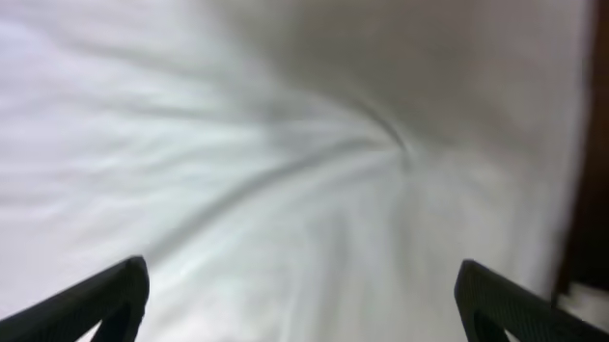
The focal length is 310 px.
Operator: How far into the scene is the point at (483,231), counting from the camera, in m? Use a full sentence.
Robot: Measured from the camera, the point at (483,231) is 0.183 m away.
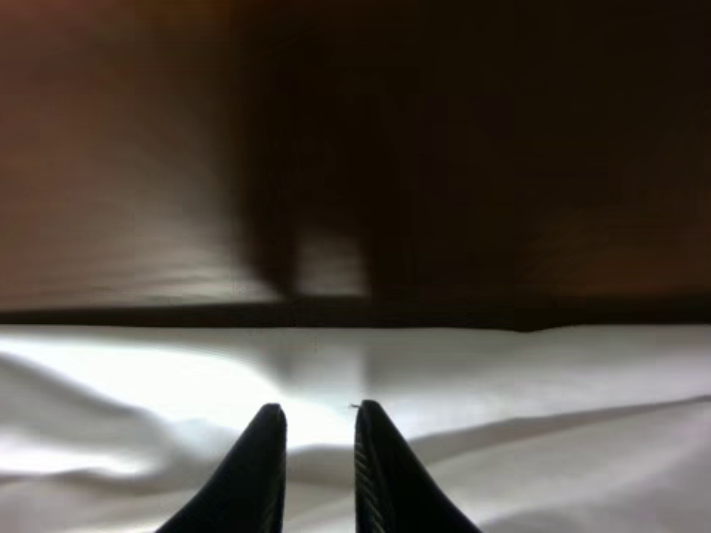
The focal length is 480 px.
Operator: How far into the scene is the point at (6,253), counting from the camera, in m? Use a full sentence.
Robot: Measured from the camera, the point at (6,253) is 0.102 m away.
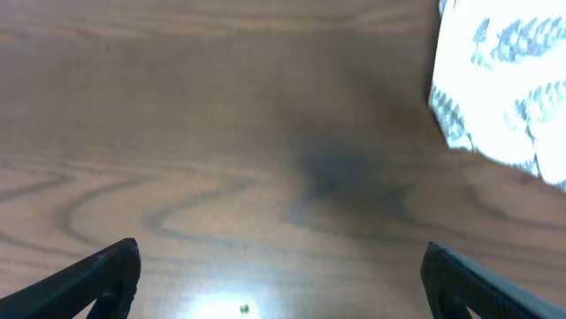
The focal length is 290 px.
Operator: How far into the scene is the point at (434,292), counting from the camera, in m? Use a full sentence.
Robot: Measured from the camera, the point at (434,292) is 0.088 m away.
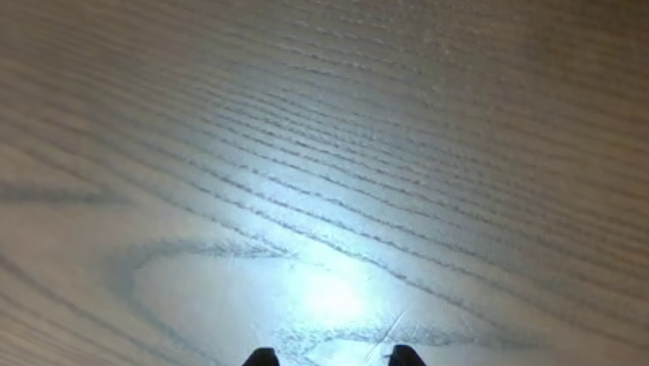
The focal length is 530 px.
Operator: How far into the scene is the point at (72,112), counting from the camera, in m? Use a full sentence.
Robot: Measured from the camera, the point at (72,112) is 0.240 m away.
